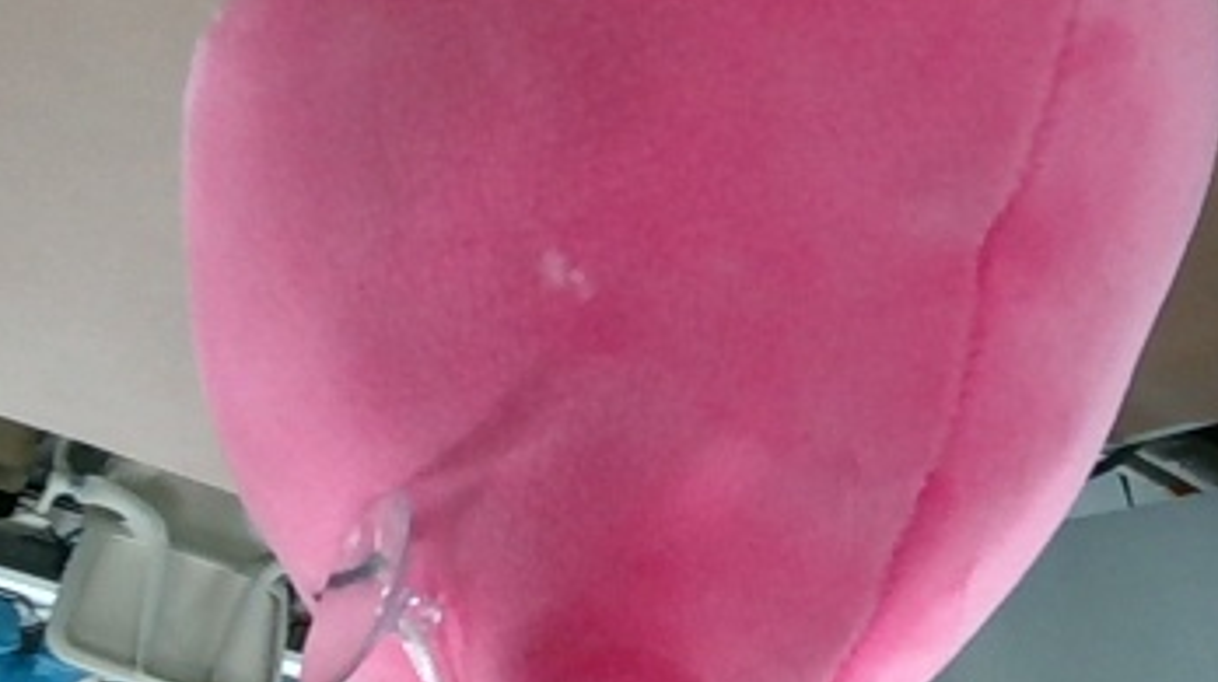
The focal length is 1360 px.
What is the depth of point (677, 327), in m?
0.144
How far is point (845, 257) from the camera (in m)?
0.148
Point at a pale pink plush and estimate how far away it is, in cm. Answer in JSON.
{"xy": [708, 113], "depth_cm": 14.8}
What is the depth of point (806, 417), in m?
0.145
